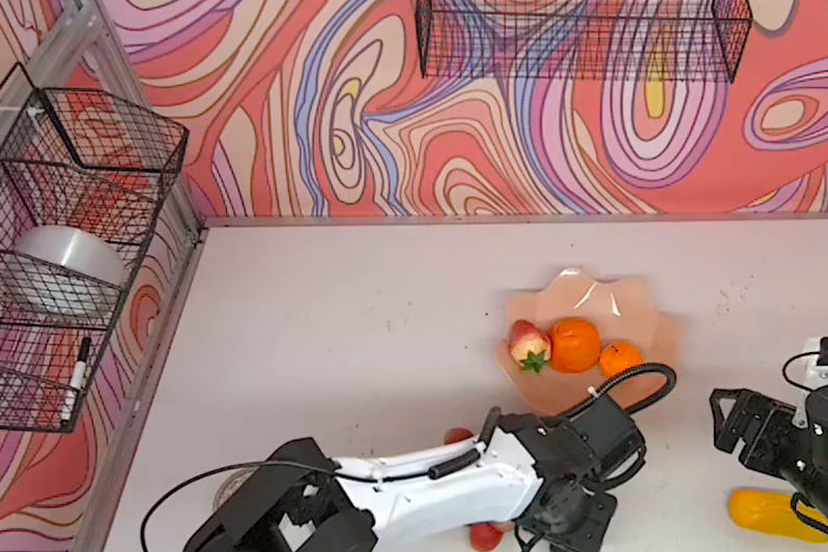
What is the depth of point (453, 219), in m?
1.277
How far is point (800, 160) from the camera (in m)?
1.204
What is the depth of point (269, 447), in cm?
49.8
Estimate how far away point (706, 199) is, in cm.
126.5
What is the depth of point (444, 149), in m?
1.177
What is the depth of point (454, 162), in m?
1.201
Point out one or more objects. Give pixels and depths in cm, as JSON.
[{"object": "red yellow fake strawberry", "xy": [527, 345], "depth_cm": 98.7}]
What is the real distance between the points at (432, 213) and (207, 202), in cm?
36.7
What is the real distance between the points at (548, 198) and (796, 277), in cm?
41.2
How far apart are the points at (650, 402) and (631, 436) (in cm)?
8.5
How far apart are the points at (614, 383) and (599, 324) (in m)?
0.344
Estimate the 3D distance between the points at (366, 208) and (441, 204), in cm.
12.5
